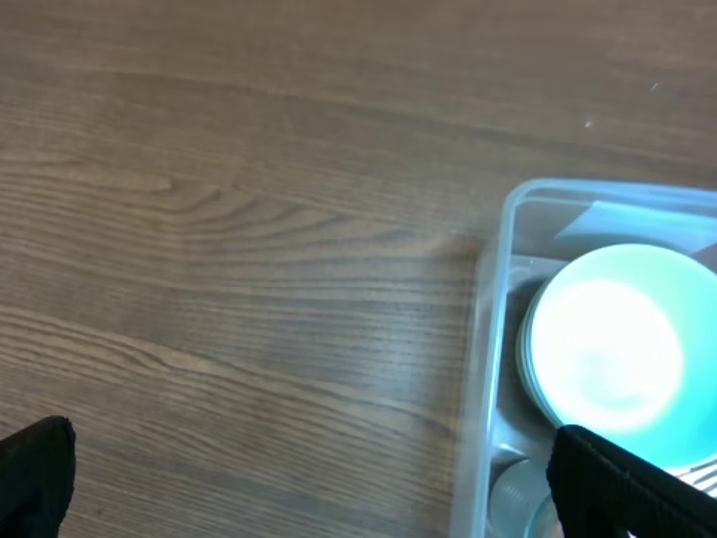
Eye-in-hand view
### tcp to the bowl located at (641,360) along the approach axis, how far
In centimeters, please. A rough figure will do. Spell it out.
seventeen centimetres

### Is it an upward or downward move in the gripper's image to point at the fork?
down

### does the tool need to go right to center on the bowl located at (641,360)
yes

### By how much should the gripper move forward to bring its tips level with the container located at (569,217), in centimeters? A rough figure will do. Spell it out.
nineteen centimetres

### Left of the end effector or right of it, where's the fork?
right

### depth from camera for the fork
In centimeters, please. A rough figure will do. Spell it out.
thirty centimetres

